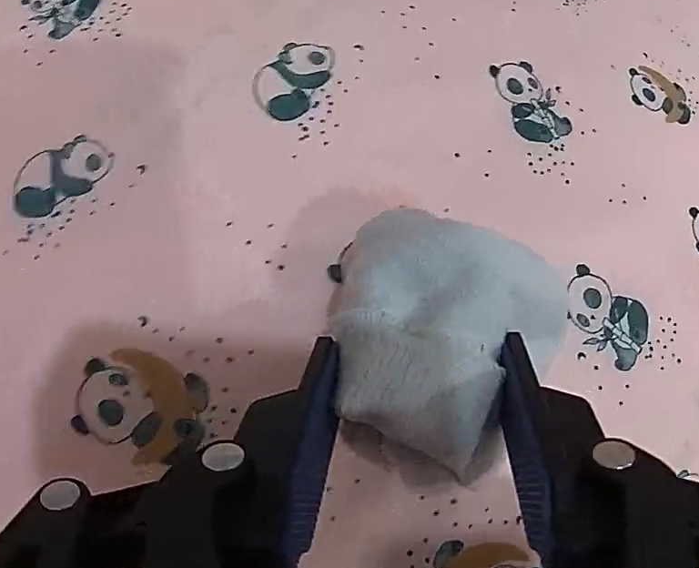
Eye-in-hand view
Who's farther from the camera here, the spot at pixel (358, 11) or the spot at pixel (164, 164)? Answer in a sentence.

Of the spot at pixel (358, 11) and the spot at pixel (164, 164), the one farther from the camera is the spot at pixel (358, 11).

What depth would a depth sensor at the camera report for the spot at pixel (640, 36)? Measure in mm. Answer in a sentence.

Measured from the camera, the spot at pixel (640, 36) is 215 millimetres away.

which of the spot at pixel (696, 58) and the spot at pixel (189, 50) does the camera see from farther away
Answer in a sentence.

Between the spot at pixel (696, 58) and the spot at pixel (189, 50), the greater distance from the camera belongs to the spot at pixel (696, 58).

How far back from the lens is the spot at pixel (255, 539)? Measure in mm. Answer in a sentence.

The image puts the spot at pixel (255, 539) at a depth of 72 millimetres.

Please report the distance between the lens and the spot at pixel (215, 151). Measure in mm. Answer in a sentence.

The camera is separated from the spot at pixel (215, 151) by 159 millimetres.

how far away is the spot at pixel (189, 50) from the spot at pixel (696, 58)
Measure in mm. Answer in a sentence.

In the real scene, the spot at pixel (696, 58) and the spot at pixel (189, 50) are separated by 234 millimetres, point to point.

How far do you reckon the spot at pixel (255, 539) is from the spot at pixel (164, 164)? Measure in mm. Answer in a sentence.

Measured point to point, the spot at pixel (255, 539) and the spot at pixel (164, 164) are 115 millimetres apart.

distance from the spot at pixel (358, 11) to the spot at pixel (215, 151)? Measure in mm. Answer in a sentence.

A string stretched from the spot at pixel (358, 11) to the spot at pixel (215, 151) would measure 78 millimetres.

